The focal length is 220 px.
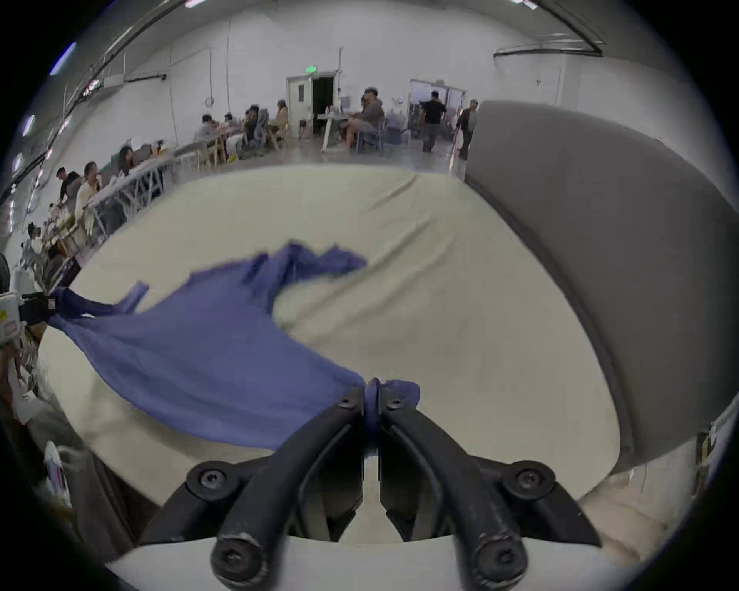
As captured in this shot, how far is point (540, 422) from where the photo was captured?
23.7 cm

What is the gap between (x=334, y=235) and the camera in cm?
54.3

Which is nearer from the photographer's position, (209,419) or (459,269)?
(209,419)

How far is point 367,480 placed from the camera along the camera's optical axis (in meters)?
0.202

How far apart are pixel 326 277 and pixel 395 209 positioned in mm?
383

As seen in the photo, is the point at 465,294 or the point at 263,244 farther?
the point at 263,244

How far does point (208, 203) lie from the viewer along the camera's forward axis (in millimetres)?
723

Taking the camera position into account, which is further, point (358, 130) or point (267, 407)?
point (358, 130)

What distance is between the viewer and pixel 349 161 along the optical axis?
10.386 ft

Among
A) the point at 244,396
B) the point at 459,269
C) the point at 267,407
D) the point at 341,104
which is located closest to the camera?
the point at 267,407

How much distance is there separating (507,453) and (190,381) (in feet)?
1.470

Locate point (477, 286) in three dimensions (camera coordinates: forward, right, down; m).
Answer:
(0.447, 0.240, -0.021)

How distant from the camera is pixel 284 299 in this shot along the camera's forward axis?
1.265 feet

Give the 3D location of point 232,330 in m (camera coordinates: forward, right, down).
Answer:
(0.301, -0.216, 0.055)

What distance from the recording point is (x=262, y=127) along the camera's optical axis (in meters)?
3.205

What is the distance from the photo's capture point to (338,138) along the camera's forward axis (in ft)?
12.195

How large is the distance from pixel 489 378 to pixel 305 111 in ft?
24.124

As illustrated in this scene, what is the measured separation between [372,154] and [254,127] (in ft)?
8.004

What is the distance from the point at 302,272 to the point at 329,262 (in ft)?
0.188

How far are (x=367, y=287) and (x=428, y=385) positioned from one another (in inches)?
8.35

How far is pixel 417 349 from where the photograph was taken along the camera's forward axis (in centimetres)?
33.4

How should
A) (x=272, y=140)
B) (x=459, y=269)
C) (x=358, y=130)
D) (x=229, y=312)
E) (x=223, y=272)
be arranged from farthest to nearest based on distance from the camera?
(x=272, y=140) > (x=358, y=130) > (x=459, y=269) > (x=223, y=272) > (x=229, y=312)

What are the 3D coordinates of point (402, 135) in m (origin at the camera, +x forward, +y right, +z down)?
(4.646, 0.867, -4.158)
